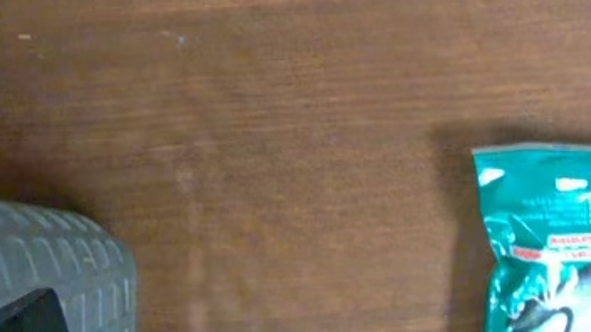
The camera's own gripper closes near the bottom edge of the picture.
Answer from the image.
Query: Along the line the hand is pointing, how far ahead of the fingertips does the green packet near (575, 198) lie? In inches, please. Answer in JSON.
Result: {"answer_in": 8.8}
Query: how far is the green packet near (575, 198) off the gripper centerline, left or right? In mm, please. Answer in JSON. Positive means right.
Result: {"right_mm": 151}
